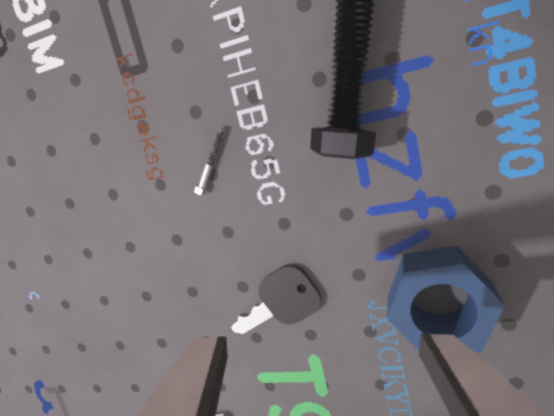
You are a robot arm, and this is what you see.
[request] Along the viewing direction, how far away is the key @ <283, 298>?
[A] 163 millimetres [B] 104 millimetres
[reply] A
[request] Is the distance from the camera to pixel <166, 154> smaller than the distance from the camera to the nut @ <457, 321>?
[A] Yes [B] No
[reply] B
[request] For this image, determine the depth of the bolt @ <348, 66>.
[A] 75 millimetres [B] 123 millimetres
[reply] B
